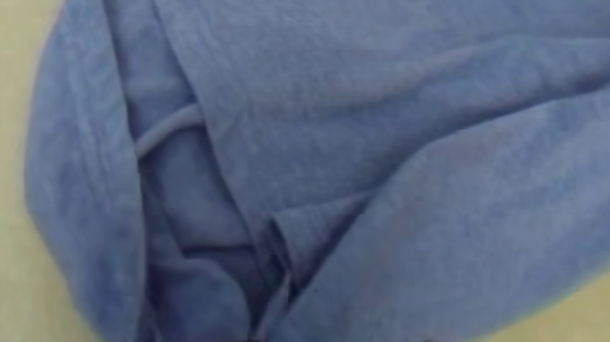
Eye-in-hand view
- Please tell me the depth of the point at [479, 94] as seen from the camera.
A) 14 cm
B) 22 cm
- B
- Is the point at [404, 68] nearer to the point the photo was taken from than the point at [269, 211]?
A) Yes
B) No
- B
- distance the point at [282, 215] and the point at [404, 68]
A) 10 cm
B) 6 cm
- A
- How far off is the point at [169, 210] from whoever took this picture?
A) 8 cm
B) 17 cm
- B
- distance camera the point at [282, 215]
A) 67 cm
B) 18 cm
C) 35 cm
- B
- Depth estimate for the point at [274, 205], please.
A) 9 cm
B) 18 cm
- B
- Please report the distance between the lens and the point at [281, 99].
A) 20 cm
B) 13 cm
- A
